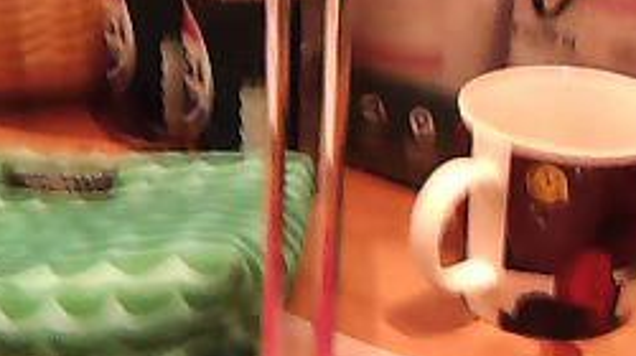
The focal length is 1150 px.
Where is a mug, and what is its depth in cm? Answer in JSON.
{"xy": [566, 176], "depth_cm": 38.9}
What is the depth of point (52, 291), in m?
0.365
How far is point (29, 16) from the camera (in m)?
0.572
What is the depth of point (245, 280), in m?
0.370
